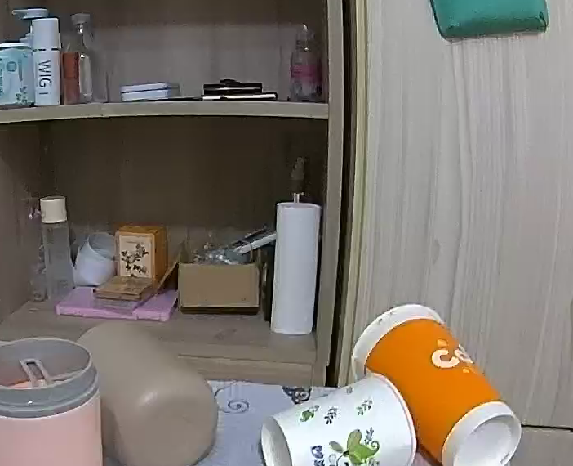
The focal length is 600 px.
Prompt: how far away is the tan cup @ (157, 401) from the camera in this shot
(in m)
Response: 0.344

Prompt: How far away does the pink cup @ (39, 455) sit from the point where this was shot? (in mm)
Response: 244

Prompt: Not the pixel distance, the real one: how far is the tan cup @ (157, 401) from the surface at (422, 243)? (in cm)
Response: 42.3

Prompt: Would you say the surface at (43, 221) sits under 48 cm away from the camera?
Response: no

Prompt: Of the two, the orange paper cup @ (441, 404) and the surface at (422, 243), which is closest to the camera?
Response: orange paper cup @ (441, 404)

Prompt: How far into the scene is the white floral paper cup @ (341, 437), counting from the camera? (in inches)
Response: 13.7

